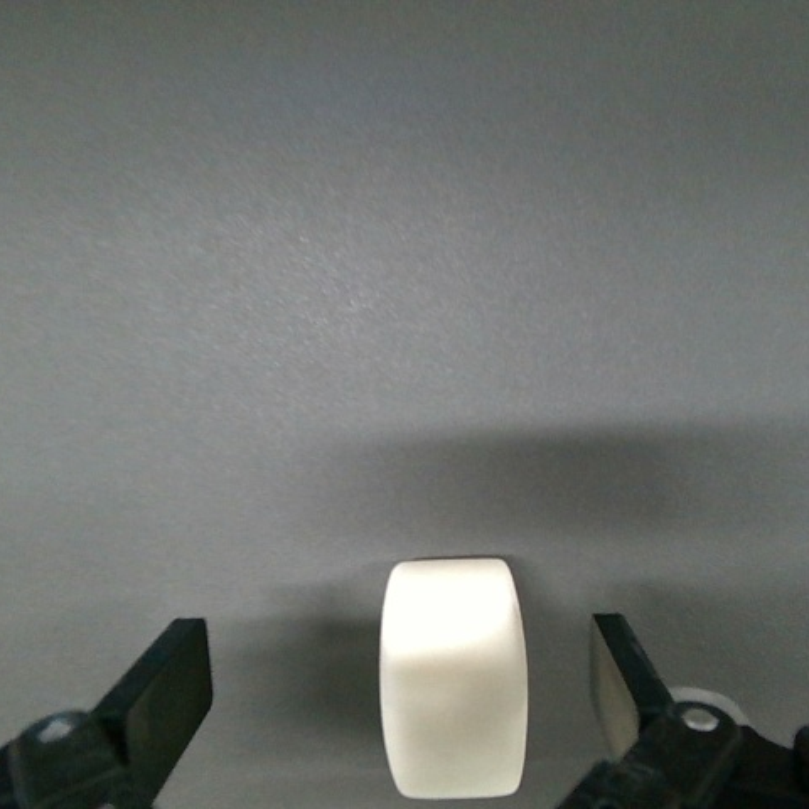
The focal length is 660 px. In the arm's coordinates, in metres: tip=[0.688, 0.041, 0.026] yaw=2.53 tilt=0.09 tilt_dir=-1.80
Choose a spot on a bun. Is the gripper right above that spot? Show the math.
Bun: pixel (455, 701)
Spot straight below the gripper: (402, 658)
Gap right in the image ≈ 0.013 m
Gap up in the image ≈ -0.007 m
Image right, in the arm's axes = (cos(yaw), sin(yaw)) = (cos(2.53), sin(2.53)) = (-0.819, 0.574)
Image up, in the arm's axes = (-sin(yaw), cos(yaw)) = (-0.574, -0.819)
Move = gap right * image right + gap up * image up = 0.013 * (-0.819, 0.574) + (-0.007) * (-0.574, -0.819) = (-0.007, 0.013) m
Target = tip + move = (0.688, 0.041) + (-0.007, 0.013) = (0.681, 0.054) m
Distance to move = sqrt((-0.007)^2 + 0.013^2) = 0.015 m
Lined up (within 0.02 m)? 0.015 < 0.02, so yes
